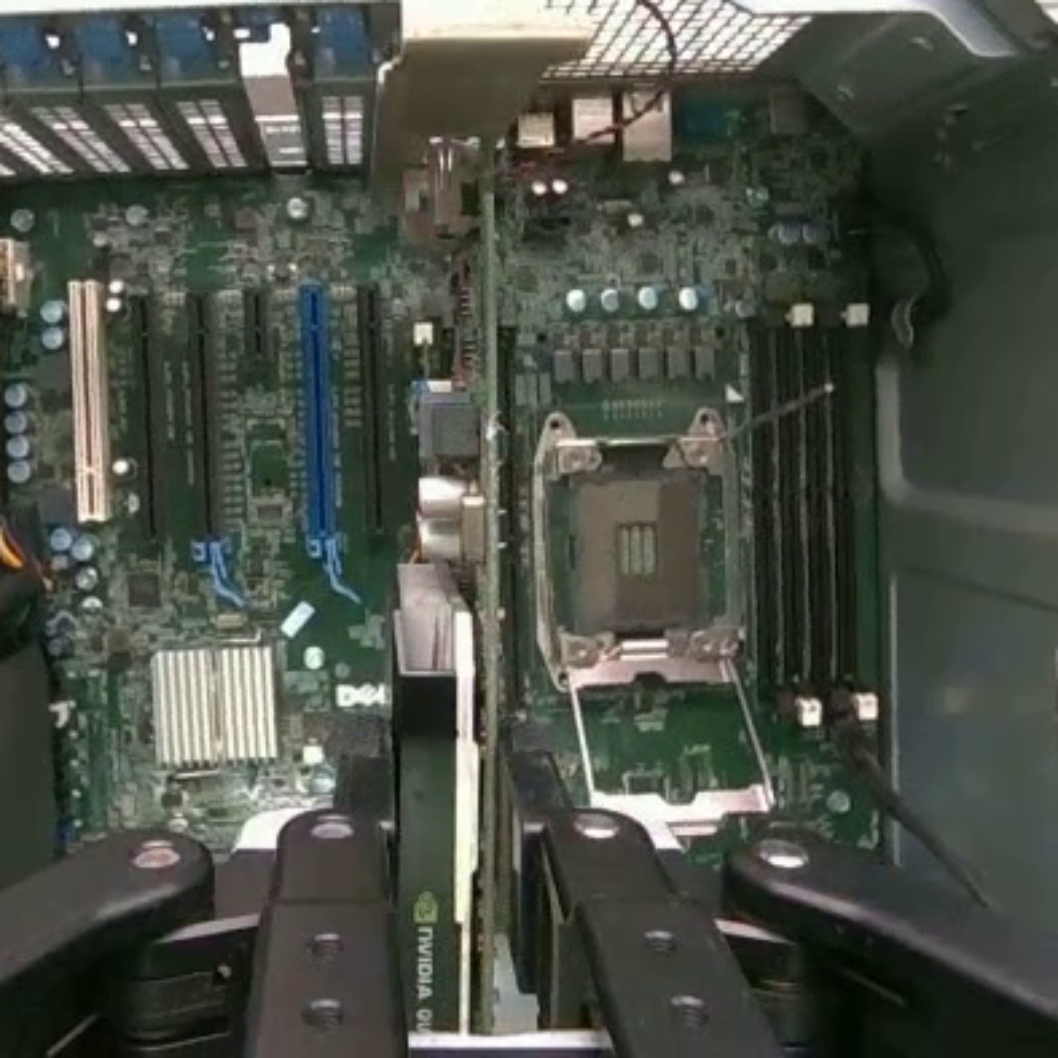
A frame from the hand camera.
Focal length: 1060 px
Quick check: width of the CPU socket (centimetres)? No need to be exact.
Approx. 8 cm.
how far away is the CPU socket from the camera in this shot
Use centimetres. No need to be exact.
Approx. 39 cm.
